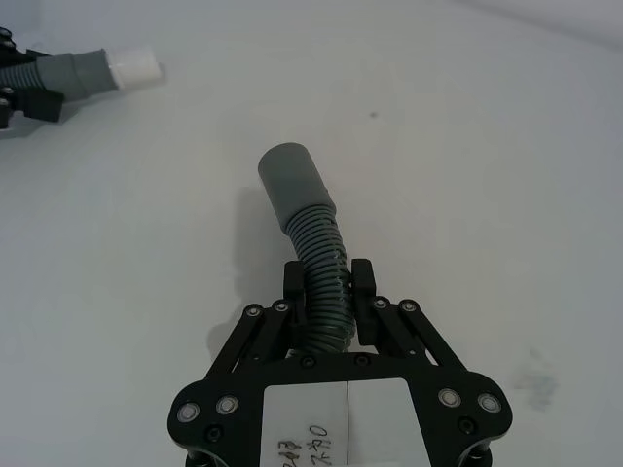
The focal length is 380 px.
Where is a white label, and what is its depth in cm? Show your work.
Location: (346, 428)
Endpoints: (263, 422), (419, 422)
Apparent size = 419 - 263 = 156 px
True size: about 4.0 cm
Depth = focal length * true size / apparent size = 380 * 4.0 / 156 = 9.7 cm
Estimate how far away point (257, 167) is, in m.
0.20
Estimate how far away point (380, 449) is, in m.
0.09
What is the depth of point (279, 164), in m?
0.18
